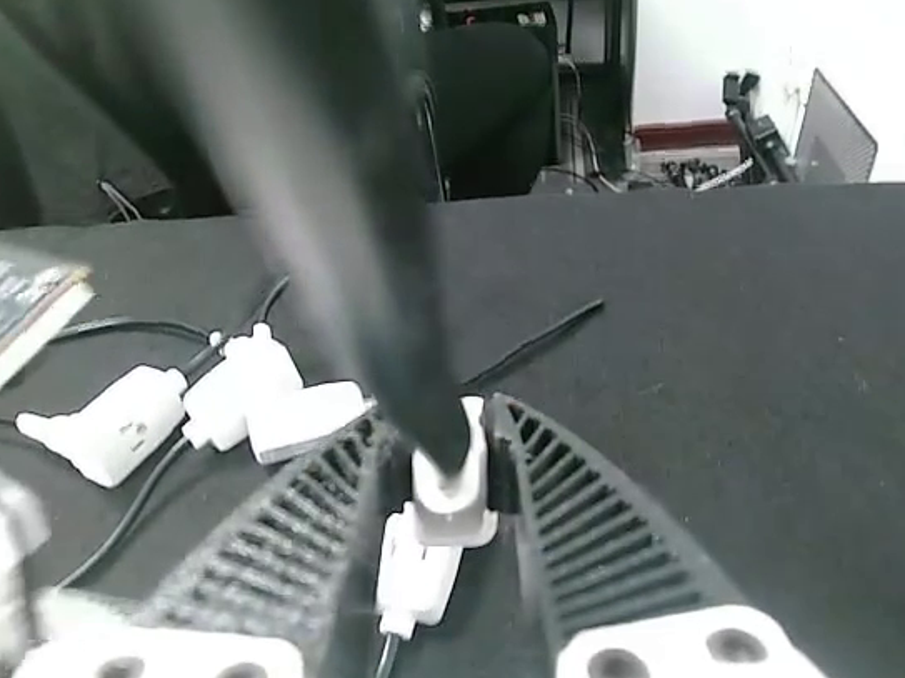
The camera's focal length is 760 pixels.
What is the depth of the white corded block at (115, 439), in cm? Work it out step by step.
True size ≈ 3.5 cm
Endpoints: (98, 397), (129, 474)
Size in pixels = sqrt((129 - 98)^2 + (474 - 397)^2) = 83 px
Distance = focal length * true size / size in pixels = 760 * 3.5 / 83 = 32.0 cm
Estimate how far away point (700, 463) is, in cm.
29.7
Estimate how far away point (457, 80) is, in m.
0.724
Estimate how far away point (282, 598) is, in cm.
8.2
